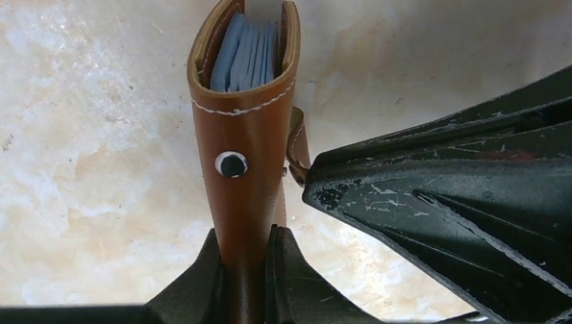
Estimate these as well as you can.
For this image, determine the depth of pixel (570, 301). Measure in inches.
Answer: 4.5 in
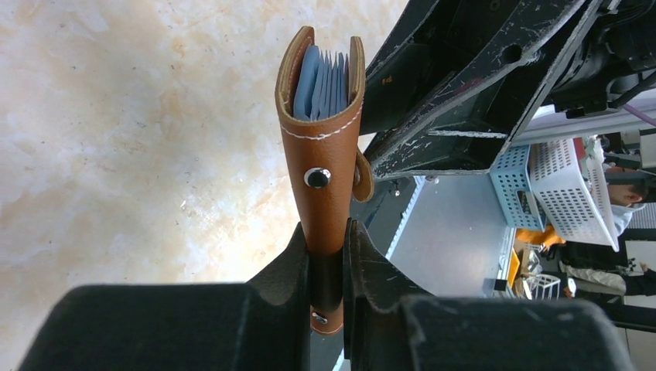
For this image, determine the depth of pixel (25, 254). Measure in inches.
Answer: 7.3 in
